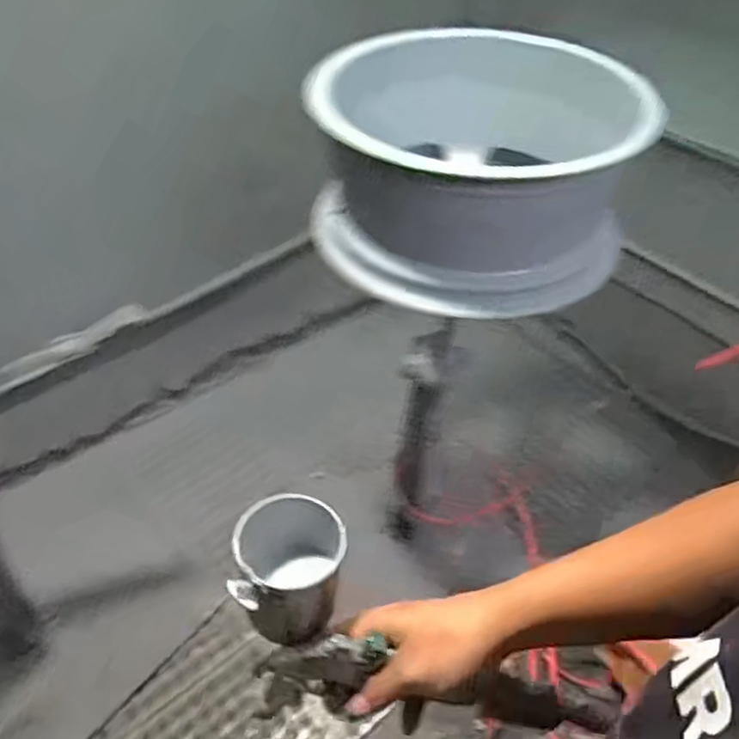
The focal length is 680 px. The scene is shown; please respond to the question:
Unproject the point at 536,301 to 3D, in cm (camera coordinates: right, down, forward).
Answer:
(21.0, -8.6, 84.9)

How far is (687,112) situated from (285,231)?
874 millimetres

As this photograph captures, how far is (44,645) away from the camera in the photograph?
51.76 inches

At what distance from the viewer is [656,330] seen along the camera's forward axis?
1.51m

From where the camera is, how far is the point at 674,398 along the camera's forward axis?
1.64 meters

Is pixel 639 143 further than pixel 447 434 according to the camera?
No

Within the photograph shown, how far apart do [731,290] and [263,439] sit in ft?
3.73

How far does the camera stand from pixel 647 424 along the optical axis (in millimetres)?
1680

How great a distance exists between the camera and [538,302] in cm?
85.3

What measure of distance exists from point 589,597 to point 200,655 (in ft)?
3.70

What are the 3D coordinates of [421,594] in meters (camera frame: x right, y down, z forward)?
(0.122, 0.526, 1.581)

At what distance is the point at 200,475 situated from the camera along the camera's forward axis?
1.72 meters

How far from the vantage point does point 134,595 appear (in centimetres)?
141.1

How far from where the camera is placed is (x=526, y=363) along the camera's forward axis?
5.063 ft

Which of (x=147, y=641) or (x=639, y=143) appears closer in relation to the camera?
(x=639, y=143)

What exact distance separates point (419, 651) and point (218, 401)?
1.30 meters

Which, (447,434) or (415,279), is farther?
(447,434)

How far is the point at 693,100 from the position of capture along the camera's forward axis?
2.521ft

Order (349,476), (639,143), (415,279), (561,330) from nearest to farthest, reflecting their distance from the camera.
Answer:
(639,143)
(415,279)
(561,330)
(349,476)

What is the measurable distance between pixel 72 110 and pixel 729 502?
1.28 meters

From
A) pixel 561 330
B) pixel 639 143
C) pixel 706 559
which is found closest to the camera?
pixel 706 559

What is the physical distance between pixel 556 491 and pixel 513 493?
122 millimetres

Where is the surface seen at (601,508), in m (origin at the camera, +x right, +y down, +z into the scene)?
(0.576, 0.344, 1.675)
